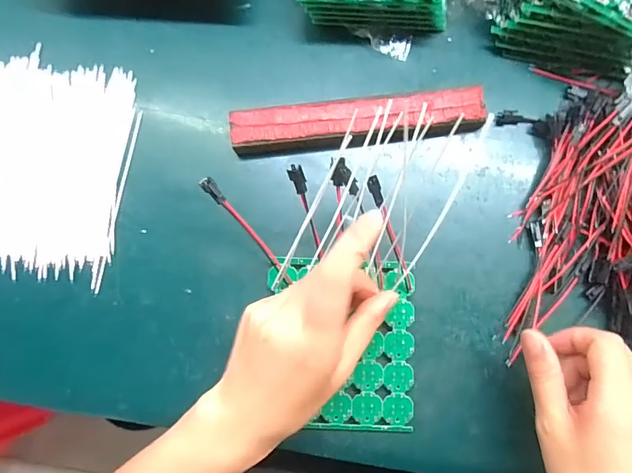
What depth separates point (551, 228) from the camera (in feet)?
0.990

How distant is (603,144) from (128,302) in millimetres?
373

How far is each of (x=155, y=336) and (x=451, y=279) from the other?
22.5 centimetres

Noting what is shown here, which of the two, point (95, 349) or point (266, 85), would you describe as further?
point (266, 85)

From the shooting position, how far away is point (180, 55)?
34.6 centimetres

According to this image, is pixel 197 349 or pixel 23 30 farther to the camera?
pixel 23 30

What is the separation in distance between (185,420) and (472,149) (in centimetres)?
28.2

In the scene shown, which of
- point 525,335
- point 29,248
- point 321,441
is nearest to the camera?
point 525,335

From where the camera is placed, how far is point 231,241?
0.318 m

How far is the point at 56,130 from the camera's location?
13.33 inches

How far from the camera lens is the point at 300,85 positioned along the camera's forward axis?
1.127 ft

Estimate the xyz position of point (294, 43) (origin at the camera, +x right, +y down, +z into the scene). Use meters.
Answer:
(-0.017, -0.161, 0.347)

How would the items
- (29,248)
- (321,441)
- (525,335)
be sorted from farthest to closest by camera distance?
(29,248), (321,441), (525,335)

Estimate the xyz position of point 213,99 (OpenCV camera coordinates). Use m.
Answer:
(-0.083, -0.112, 0.344)

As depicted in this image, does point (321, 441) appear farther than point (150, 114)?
No

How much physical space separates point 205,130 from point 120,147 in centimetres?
6.7

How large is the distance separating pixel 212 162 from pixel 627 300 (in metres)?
0.327

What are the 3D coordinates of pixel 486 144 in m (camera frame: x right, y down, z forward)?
(0.136, -0.073, 0.323)

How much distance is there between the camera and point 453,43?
335mm

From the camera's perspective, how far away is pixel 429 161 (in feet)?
1.071

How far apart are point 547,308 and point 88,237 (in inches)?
13.81

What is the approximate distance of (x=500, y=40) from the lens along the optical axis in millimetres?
324

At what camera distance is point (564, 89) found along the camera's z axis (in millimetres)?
322
